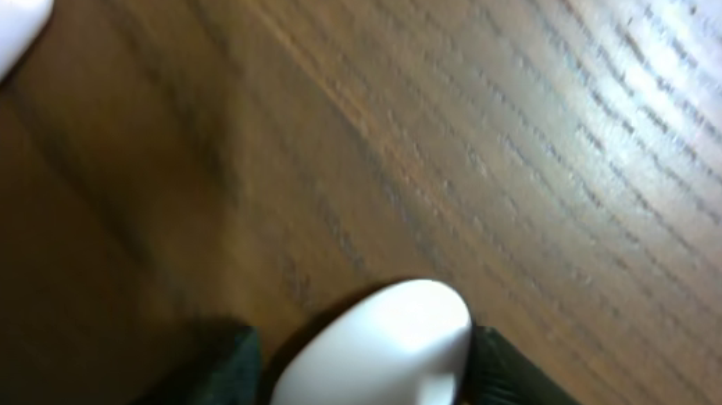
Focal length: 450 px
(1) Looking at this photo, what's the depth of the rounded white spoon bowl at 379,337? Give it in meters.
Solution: 0.09
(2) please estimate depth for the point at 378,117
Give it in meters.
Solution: 0.09
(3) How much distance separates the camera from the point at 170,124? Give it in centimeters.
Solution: 9
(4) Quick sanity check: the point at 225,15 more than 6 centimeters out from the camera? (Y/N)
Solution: Y
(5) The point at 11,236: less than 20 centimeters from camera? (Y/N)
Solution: Y
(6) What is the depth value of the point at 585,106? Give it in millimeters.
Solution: 89
